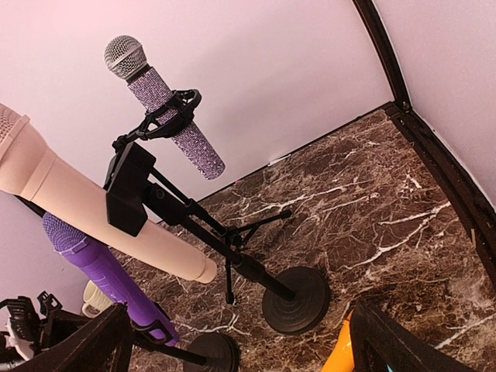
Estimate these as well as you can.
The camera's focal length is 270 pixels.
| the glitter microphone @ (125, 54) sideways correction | 5.3 inches left |
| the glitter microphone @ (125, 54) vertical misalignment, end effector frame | 4.4 inches up |
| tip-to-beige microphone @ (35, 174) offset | 4.7 inches left / 1.6 inches up / 2.0 inches forward |
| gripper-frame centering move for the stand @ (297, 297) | 3.1 inches right / 8.2 inches down |
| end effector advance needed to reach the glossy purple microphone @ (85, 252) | 3.6 inches |
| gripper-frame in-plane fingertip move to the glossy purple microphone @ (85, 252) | 5.3 inches left / 1.9 inches down |
